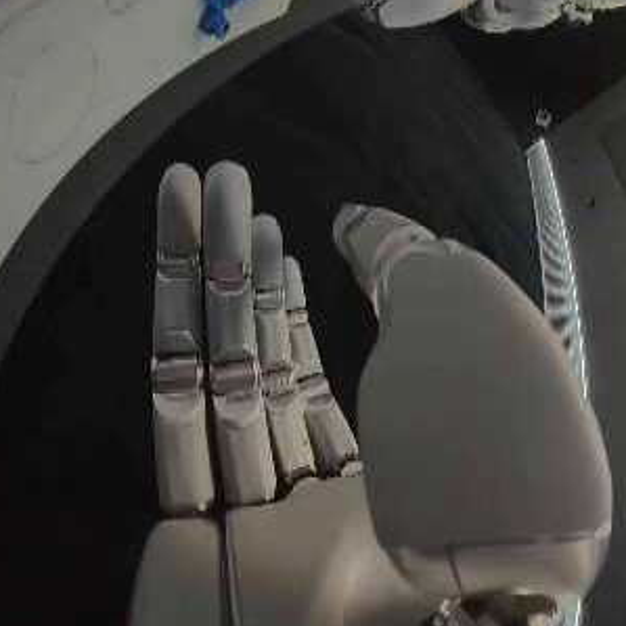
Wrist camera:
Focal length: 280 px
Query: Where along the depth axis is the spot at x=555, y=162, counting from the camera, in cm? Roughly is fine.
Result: approximately 189 centimetres
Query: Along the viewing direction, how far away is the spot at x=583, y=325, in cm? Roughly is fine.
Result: approximately 134 centimetres
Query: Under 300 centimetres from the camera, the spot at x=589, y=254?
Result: yes
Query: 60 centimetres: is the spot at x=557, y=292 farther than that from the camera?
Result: yes
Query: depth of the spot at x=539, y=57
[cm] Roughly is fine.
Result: approximately 165 centimetres
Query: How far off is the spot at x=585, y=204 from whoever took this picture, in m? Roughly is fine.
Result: approximately 1.52 metres
